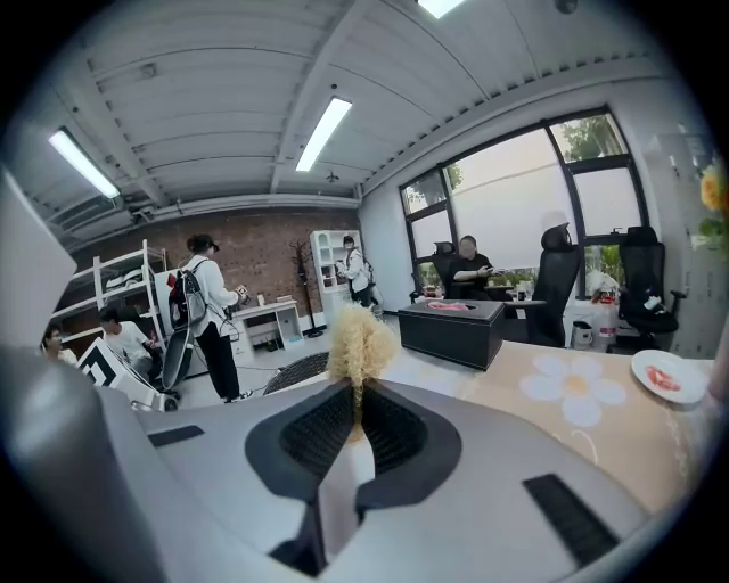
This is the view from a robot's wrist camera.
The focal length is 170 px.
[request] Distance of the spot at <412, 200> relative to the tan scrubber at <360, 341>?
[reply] Roughly 3.47 m.
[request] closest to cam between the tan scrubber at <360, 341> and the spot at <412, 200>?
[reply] The tan scrubber at <360, 341>.
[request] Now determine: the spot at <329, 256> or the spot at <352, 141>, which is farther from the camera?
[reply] The spot at <329, 256>.
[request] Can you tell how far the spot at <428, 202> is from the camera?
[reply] Roughly 2.65 m.
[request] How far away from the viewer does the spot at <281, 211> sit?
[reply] Roughly 2.93 m.
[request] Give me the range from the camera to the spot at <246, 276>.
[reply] Roughly 2.62 m.
